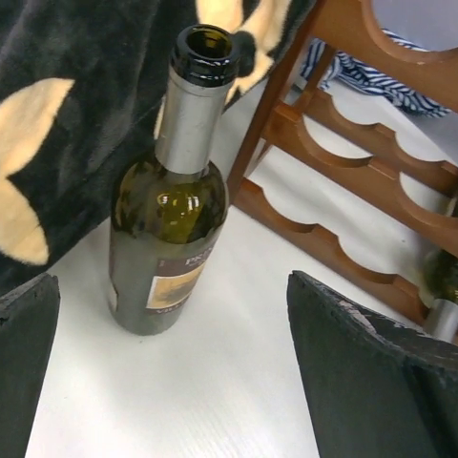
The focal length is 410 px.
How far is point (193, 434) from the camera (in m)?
0.358
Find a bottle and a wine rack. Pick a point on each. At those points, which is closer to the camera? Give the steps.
Bottle: pixel (169, 196), depth ~ 22.8 cm
Wine rack: pixel (455, 75), depth ~ 26.2 cm
Comparison: 22.8 < 26.2
Answer: bottle
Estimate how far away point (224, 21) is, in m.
0.287
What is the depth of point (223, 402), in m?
0.376
